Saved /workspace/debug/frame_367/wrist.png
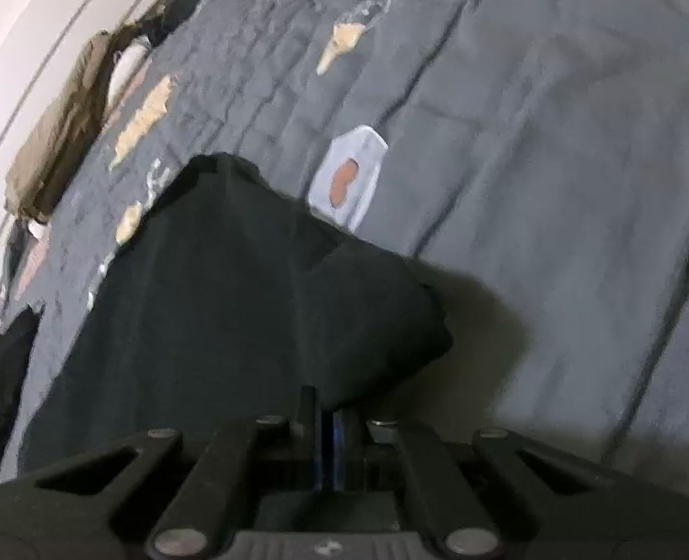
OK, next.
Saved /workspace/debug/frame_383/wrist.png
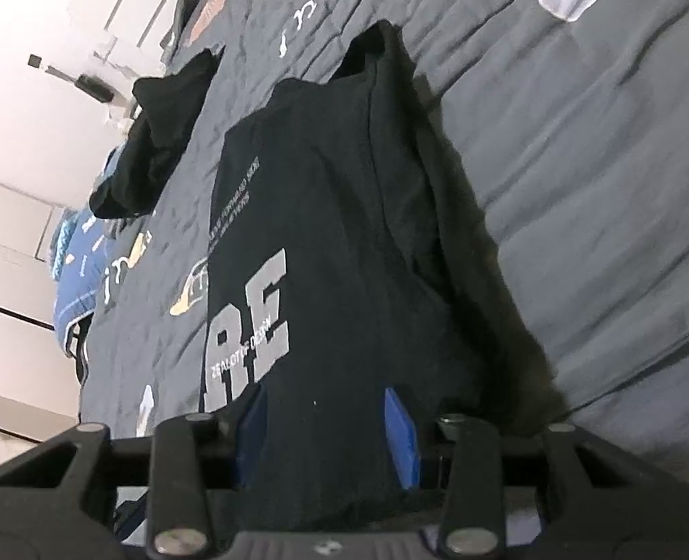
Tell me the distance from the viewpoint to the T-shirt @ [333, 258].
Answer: About 25.5 cm from the camera.
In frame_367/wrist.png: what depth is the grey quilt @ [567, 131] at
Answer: About 16.9 cm.
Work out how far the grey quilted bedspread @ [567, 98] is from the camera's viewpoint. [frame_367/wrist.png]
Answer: 17.3 cm.
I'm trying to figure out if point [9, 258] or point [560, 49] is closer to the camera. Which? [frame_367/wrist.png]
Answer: Point [560, 49] is closer to the camera.
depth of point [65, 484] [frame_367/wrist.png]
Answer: I'd estimate 7.0 cm.
